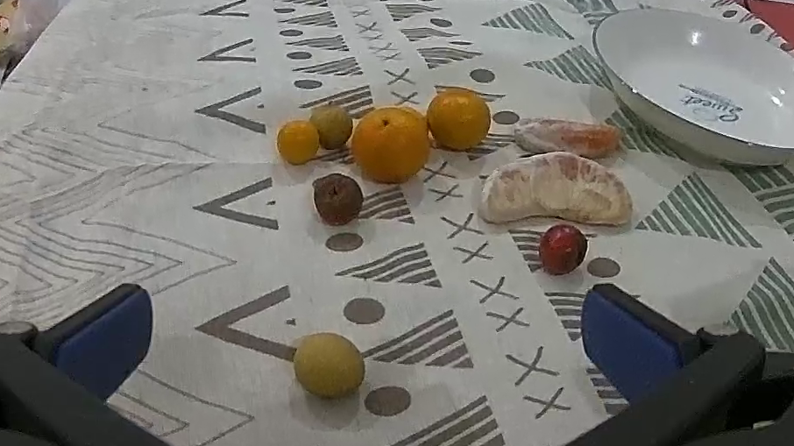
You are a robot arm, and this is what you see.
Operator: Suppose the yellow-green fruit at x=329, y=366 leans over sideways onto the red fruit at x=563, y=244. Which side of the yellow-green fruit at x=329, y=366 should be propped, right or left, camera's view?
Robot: right
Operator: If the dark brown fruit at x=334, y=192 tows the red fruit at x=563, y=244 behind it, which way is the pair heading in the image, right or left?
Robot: left
